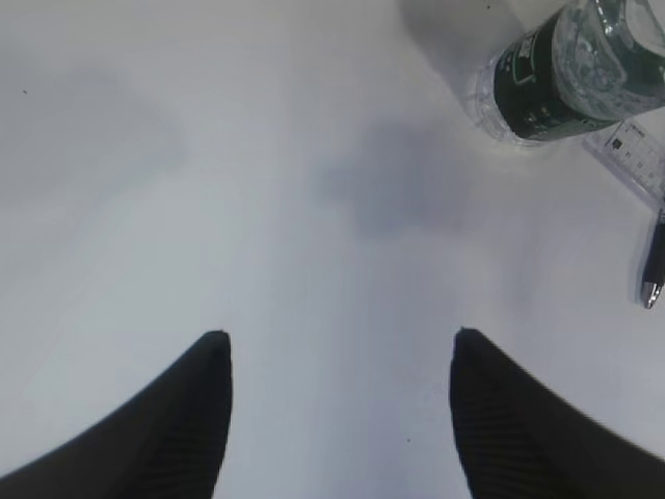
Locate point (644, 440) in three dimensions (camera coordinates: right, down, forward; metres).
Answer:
(0.197, 0.131, 0.326)

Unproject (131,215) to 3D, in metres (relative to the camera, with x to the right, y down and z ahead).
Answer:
(-0.107, -0.009, 0.273)

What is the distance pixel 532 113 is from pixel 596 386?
0.585 feet

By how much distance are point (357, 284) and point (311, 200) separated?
0.182 ft

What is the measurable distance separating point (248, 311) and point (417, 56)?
0.176 m

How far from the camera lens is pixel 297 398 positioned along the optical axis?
11.33 inches

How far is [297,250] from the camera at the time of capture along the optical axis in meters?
0.288

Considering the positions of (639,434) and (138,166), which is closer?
(138,166)

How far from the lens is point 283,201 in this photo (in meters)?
0.287

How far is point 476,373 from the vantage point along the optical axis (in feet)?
0.334

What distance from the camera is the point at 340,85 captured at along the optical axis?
0.961ft

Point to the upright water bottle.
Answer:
(572, 73)

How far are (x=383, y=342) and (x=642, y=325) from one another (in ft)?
0.553

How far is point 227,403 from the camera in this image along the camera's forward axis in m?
0.114

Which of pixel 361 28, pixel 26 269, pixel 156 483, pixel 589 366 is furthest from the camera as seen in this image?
pixel 589 366

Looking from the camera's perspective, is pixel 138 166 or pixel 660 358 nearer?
pixel 138 166

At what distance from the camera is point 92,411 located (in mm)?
269

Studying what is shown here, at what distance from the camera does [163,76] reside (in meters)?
0.276
